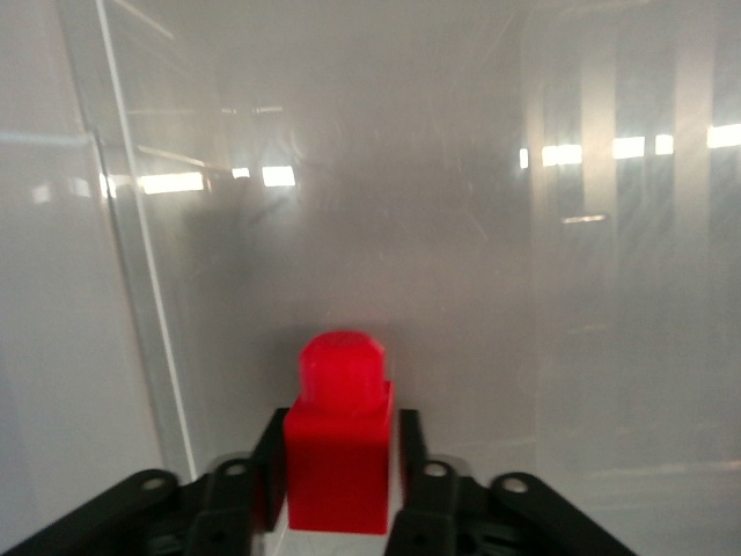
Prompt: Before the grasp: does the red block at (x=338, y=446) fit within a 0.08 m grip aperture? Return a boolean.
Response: true

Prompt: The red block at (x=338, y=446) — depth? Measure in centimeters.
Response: Depth: 13 cm.

